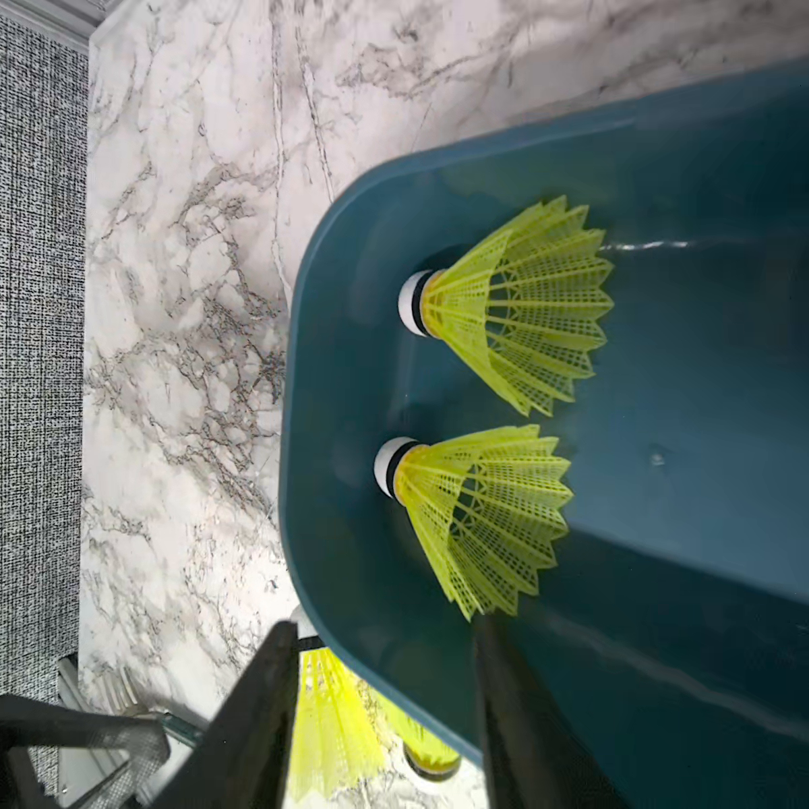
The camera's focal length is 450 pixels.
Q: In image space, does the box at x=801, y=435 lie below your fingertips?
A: no
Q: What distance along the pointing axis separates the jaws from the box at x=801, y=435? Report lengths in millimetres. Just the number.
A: 51
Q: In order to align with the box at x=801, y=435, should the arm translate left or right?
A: right
